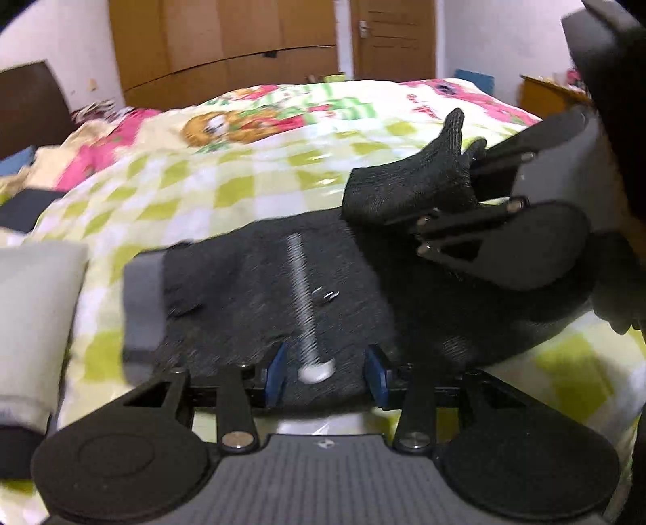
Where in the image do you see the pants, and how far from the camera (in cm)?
[258, 291], 21.6 cm

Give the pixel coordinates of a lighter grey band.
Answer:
(141, 303)

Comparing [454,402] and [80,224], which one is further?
[80,224]

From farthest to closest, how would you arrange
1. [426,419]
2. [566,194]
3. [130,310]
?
[130,310]
[566,194]
[426,419]

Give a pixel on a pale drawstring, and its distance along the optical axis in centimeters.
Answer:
[305,299], 20.8 centimeters

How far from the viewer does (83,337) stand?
212mm

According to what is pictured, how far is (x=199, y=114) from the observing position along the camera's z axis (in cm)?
78.9

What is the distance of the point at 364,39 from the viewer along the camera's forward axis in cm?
213.4

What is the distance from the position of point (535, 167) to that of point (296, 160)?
404 millimetres

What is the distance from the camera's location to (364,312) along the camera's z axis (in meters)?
0.194

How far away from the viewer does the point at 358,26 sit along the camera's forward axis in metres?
2.032

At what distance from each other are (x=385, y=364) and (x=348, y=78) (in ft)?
7.609

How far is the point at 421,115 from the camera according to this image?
0.620 meters

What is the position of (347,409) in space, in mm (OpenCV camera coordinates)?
(12, 71, 157)

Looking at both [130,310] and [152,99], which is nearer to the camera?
[130,310]

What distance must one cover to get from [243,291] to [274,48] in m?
2.249

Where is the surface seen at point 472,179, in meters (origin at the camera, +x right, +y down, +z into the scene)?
(0.085, -0.059, 0.153)

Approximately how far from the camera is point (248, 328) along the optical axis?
199 mm

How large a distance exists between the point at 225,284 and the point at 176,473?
0.593ft

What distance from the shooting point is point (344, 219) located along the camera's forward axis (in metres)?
0.245
